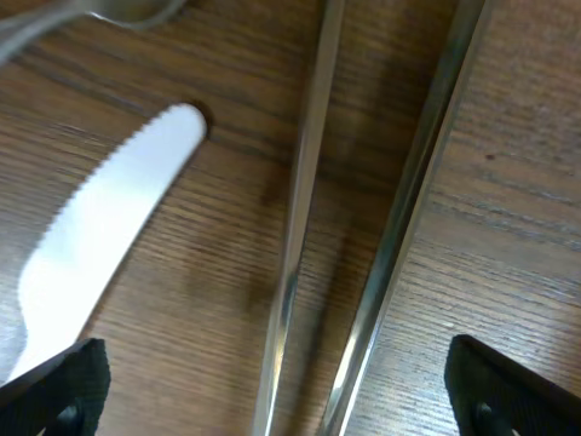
Prompt: Quick check: width of the white plastic knife? No need to be exact. Write numbers in words.
Response: two centimetres

Prompt: What's the depth of the white plastic knife in this frame? No need to be exact. Write numbers in words.
Response: eleven centimetres

